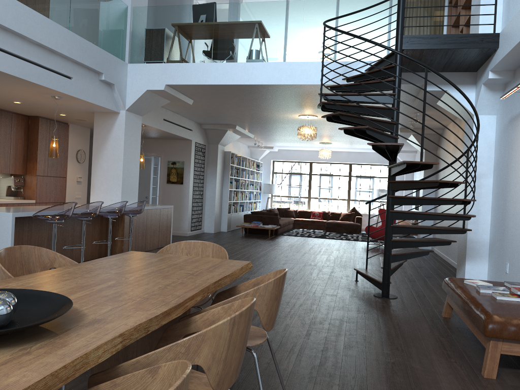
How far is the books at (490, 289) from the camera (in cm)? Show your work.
Endpoints: (476, 288), (509, 290)
Physical size ≈ 30.5 cm
Size in pixels = √((509 − 476)² + (290 − 288)²) = 33 px
Focal length ≈ 450 px
Distance = focal length × physical size / size in pixels = 450 × 30.5 / 33 = 415.9 cm
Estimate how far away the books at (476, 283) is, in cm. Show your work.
Endpoints: (464, 282), (491, 283)
Physical size ≈ 26.8 cm
Size in pixels = √((491 − 464)² + (283 − 282)²) = 27 px
Distance = focal length × physical size / size in pixels = 450 × 26.8 / 27 = 446.7 cm
